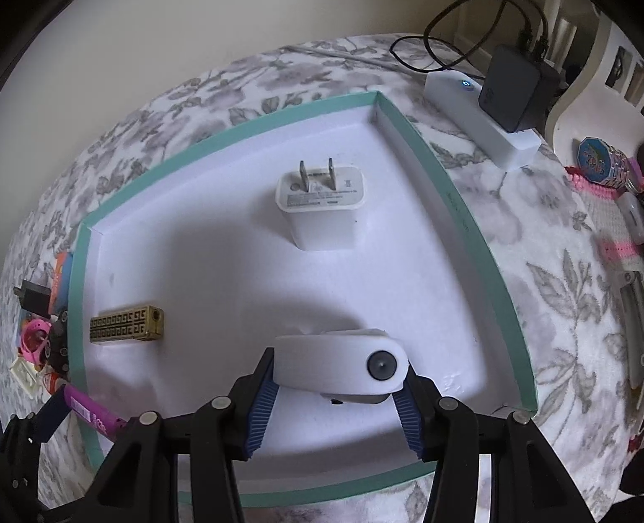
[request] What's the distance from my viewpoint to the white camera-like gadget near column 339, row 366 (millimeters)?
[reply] 76 millimeters
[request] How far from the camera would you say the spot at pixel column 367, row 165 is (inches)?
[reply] 7 inches
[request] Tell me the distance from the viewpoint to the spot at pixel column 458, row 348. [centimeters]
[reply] 12 centimeters
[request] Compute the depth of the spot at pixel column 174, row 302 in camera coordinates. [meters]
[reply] 0.15 meters
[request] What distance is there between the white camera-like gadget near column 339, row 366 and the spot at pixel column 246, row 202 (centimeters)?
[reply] 13 centimeters
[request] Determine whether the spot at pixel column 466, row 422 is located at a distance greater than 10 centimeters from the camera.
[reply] nope
